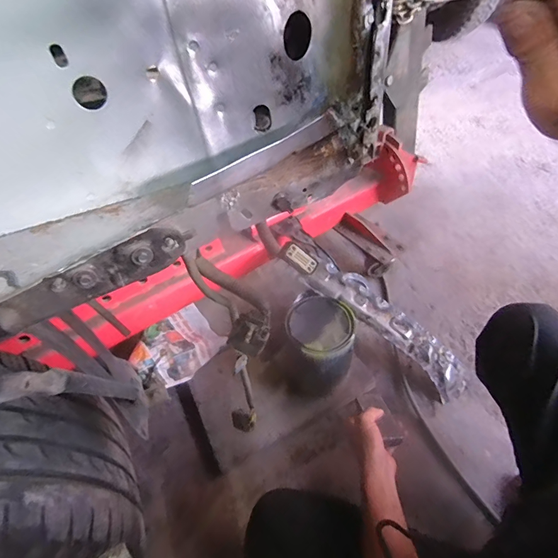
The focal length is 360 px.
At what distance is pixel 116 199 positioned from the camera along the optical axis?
280mm

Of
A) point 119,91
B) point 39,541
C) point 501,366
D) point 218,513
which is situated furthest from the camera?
point 218,513

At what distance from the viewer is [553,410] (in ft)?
1.840

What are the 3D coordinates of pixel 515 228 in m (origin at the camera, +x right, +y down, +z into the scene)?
(0.871, -0.187, 1.331)

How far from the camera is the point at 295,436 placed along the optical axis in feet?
2.856

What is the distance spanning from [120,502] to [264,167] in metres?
0.461

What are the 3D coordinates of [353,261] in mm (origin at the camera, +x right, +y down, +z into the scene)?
(256, -62, 1241)

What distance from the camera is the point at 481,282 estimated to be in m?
1.157

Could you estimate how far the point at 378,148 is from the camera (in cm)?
117.4

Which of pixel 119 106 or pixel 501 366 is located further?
pixel 501 366

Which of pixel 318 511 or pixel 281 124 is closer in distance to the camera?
pixel 281 124

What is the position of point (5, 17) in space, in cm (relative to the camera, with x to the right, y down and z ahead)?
(-14.4, -13.7, 19.0)

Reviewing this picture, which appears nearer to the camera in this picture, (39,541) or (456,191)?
(39,541)

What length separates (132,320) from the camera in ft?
3.097

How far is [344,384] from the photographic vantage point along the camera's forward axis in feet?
3.019

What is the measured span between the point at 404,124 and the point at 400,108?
53 millimetres

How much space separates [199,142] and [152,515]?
82.7cm

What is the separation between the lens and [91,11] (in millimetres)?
205

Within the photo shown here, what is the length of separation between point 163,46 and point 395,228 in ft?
3.889

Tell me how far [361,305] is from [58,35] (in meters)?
0.847

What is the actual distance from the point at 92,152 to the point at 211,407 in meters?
0.774

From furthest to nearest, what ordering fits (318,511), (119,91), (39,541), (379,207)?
(379,207), (318,511), (39,541), (119,91)

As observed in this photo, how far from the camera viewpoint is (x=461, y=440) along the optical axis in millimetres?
832
